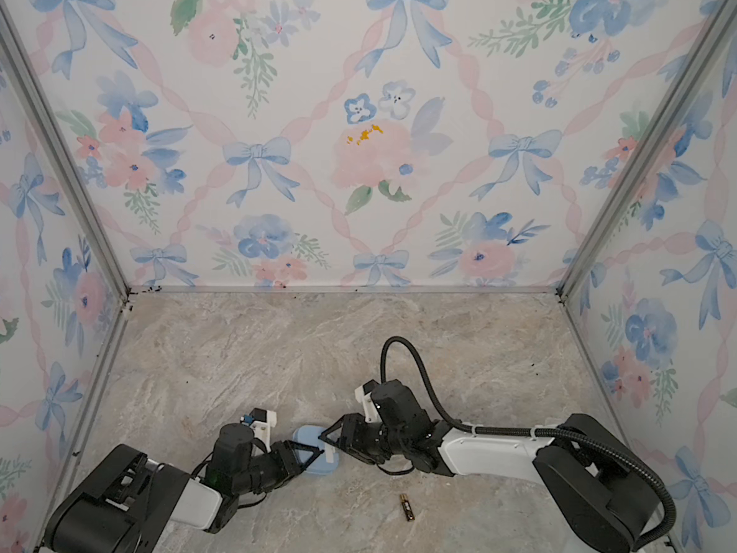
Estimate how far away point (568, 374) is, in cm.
107.3
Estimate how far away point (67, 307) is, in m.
1.024
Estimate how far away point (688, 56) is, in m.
0.827
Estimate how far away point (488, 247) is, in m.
1.179
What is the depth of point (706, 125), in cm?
82.6
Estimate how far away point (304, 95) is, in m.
0.903
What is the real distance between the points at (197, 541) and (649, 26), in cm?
120.0
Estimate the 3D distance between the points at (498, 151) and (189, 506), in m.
0.906
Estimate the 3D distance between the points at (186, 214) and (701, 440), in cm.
113.5
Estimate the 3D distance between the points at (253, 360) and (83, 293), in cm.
42.8
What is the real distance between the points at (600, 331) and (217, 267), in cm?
97.2
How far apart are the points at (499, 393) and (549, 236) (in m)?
0.419
